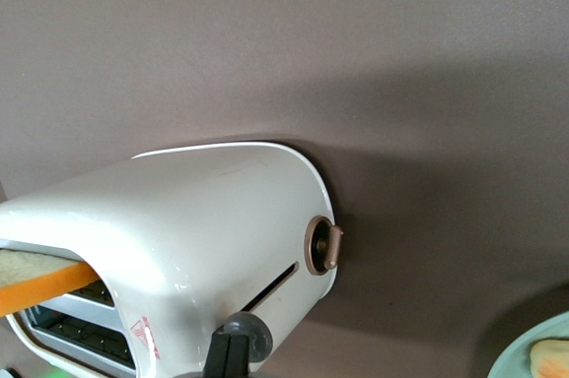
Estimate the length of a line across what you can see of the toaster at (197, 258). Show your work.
Physical size ≈ 25.7 cm
Edge pixels: (10, 324), (331, 212)
Size in the image = √((331 − 10)² + (324 − 212)²) = 340 px
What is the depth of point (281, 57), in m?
0.267
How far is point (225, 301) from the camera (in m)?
0.177
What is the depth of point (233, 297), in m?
0.181
